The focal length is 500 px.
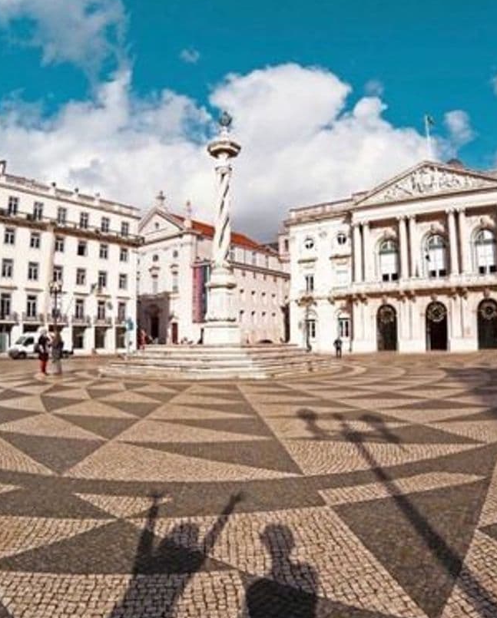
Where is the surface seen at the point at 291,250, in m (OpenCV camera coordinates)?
(4.97, -6.70, 56.63)

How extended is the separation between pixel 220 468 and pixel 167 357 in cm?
1535

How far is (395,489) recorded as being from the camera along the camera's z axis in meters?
5.83

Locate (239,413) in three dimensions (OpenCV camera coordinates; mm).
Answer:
(-187, 2303, 11206)

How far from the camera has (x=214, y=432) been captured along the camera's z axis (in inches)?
361

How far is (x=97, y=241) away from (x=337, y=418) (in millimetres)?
46551

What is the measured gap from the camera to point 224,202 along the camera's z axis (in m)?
24.3

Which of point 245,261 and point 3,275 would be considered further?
point 245,261

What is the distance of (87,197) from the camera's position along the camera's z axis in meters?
52.3

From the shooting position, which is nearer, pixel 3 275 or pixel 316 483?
pixel 316 483

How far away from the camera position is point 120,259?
54.5 meters

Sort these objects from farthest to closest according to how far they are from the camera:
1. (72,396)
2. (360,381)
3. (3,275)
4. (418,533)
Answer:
(3,275)
(360,381)
(72,396)
(418,533)

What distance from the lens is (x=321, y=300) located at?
5426 centimetres

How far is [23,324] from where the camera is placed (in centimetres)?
4631

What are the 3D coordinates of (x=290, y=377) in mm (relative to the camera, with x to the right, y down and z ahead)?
(1703, 2698, 19895)

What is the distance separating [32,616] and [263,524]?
2124 millimetres

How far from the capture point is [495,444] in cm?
775

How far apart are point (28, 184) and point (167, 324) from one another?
20974 millimetres

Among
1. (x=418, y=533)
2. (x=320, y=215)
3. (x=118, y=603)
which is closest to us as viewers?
(x=118, y=603)

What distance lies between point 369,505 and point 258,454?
2.49 m

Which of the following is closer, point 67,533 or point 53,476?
point 67,533

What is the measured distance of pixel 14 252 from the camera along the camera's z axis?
46.3 metres

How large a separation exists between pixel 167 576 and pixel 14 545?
5.26 ft
